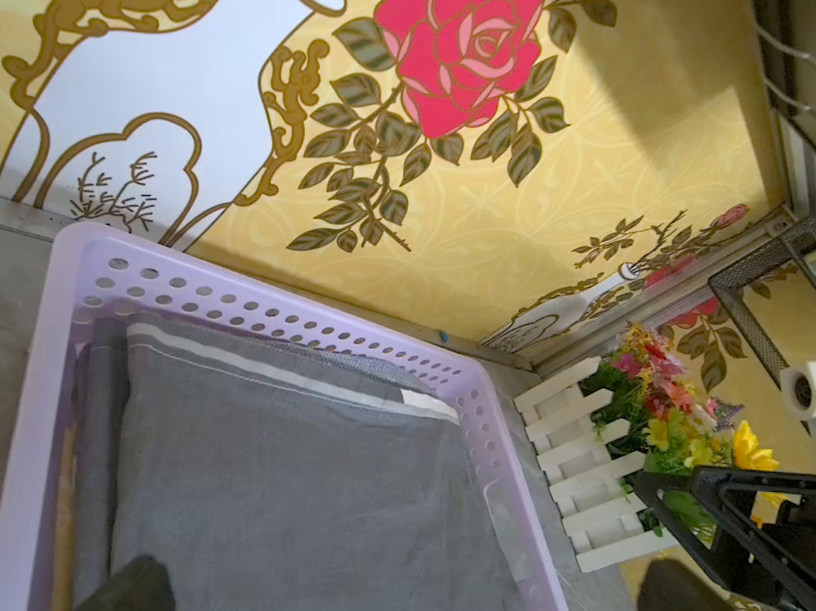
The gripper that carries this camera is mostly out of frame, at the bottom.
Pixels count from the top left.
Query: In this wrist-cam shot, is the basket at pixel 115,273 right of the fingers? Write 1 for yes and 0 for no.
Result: 0
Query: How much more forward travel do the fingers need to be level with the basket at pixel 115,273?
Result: ~163 millimeters
